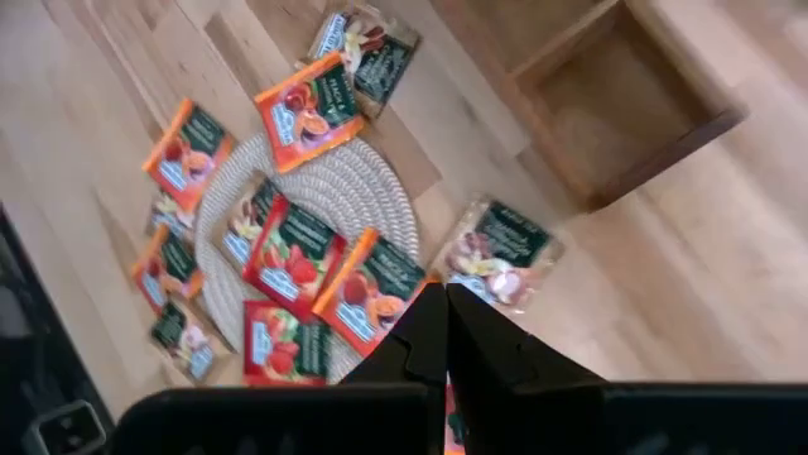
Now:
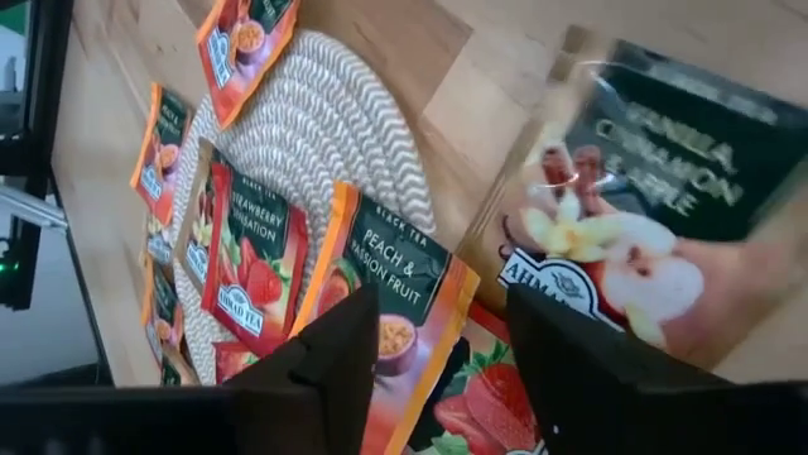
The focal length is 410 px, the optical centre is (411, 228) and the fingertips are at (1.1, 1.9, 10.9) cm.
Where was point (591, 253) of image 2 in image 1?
[485, 272]
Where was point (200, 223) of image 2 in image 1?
[243, 222]
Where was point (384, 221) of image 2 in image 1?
[392, 252]
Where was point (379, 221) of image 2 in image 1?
[389, 251]
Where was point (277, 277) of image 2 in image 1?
[315, 269]
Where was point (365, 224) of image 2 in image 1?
[380, 251]
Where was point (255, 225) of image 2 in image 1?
[306, 239]
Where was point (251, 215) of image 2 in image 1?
[304, 233]
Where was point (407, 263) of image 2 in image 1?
[403, 273]
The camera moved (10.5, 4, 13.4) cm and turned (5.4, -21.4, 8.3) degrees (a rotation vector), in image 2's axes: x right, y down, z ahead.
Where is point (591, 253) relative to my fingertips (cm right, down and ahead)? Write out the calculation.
Match in image 1: (485, 272)
Lens distortion: small
Corrected for the turn = (485, 272) rotated by (-5.4, 21.4, -8.3) degrees = (676, 297)
Disparity in x = 676 - 591 = 85 px
Pixels from centre = 676 - 411 = 265 px
Depth = (focal length * move right - pixels from centre * move ahead) / disparity = (410 * 10.5 - 265 * 13.4) / 85 = (4305 - 3551) / 85 = 754 / 85 = 8.9 cm
Right of the camera = (x - centre x) * depth / focal length = (591 - 411) * 8.9 / 410 = 3.9 cm
Down from the camera = (y - centre y) * depth / focal length = (253 - 228) * 8.9 / 410 = 0.5 cm
From the fingertips = (right, down, depth) - fingertips = (3.9, 0.5, 8.9) - (1.1, 1.9, 10.9) = (2.8, -1.4, -2.0) cm
Is that point where the fingertips would close? no
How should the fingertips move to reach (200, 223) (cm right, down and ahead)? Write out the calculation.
Match in image 1: (243, 222)
Lens distortion: small
Corrected for the turn = (243, 222) rotated by (-5.4, 21.4, -8.3) degrees = (407, 272)
Disparity in x = 407 - 200 = 207 px
Pixels from centre = 407 - 411 = -4 px
Depth = (focal length * move right - pixels from centre * move ahead) / disparity = (410 * 10.5 - (-4) * 13.4) / 207 = (4305 - (-53.6)) / 207 = 4358.6 / 207 = 21.1 cm
Right of the camera = (x - centre x) * depth / focal length = (200 - 411) * 21.1 / 410 = -10.9 cm
Down from the camera = (y - centre y) * depth / focal length = (223 - 228) * 21.1 / 410 = -0.3 cm
From the fingertips = (right, down, depth) - fingertips = (-10.9, -0.3, 21.1) - (1.1, 1.9, 10.9) = (-12.0, -2.2, 10.2) cm
Is that point where the fingertips would close? no
